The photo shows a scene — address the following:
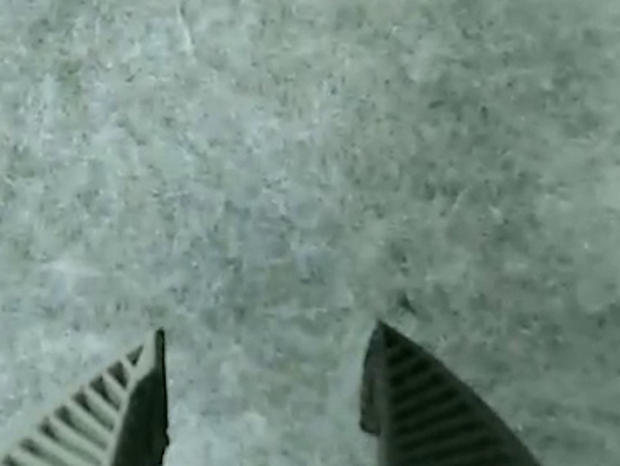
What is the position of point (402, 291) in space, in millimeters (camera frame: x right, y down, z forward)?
(19, 12, 158)

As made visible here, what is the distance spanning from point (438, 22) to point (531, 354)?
2.81 inches

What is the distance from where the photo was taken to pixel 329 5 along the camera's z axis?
15.7cm

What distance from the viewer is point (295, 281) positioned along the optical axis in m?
0.16

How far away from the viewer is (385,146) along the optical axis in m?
0.16

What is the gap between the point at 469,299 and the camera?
15.9 centimetres

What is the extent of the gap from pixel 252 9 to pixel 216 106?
0.02 meters

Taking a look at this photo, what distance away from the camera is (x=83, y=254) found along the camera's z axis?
15.2 centimetres

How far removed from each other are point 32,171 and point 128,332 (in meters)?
0.04

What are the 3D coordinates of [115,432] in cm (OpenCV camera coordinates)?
(-2.6, 2.6, 9.8)

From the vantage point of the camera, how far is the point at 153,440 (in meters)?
0.11

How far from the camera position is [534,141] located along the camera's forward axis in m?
0.16

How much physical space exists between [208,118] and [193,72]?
0.01 metres

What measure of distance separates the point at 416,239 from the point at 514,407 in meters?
0.04

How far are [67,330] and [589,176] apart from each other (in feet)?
0.37

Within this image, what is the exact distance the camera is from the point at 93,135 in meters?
0.15

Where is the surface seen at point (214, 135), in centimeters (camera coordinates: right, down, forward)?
(-2.0, -2.0, 15.5)

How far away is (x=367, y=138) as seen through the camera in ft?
0.52
